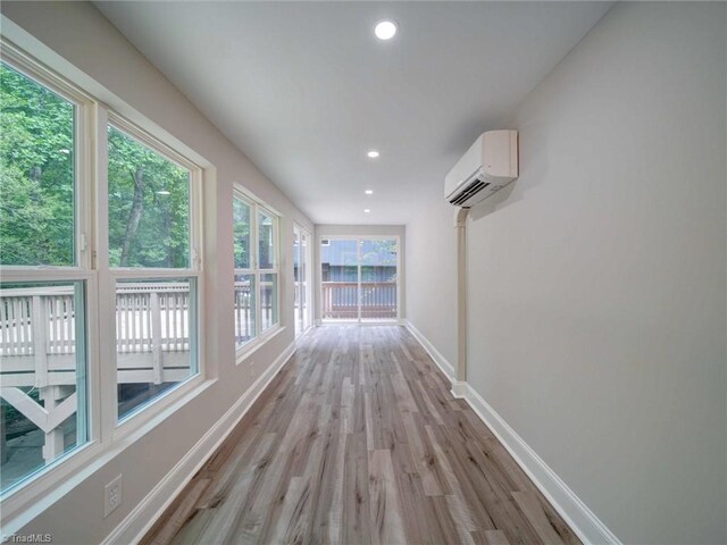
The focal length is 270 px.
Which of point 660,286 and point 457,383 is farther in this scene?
point 457,383

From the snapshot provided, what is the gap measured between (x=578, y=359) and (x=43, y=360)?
2376 mm

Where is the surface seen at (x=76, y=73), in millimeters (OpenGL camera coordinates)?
(-1159, 806, -1088)

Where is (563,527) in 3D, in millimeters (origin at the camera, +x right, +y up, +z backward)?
(1015, -1291, -1363)

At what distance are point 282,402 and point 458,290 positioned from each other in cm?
211

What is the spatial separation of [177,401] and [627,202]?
2606mm

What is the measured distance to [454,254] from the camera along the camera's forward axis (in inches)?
116

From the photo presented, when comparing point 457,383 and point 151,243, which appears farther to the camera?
point 457,383

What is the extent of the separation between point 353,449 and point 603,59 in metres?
2.61

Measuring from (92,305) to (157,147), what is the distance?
101 cm

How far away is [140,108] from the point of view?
137 centimetres

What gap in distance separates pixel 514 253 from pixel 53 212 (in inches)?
97.5

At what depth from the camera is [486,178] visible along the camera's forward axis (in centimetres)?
189

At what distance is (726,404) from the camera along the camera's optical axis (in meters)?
0.81

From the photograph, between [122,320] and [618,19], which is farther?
[122,320]

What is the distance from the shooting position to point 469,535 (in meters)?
1.32

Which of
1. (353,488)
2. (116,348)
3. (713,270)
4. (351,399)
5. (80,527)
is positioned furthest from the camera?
(351,399)

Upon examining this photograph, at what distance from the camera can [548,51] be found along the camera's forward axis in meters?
1.36

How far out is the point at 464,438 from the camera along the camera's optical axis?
2.07 metres

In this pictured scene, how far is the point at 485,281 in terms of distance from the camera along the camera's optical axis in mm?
2371

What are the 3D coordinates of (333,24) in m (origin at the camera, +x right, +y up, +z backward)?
(-0.13, 1.09, -1.19)

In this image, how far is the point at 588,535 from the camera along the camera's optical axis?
4.19 feet

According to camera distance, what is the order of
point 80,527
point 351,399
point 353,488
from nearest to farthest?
point 80,527 → point 353,488 → point 351,399
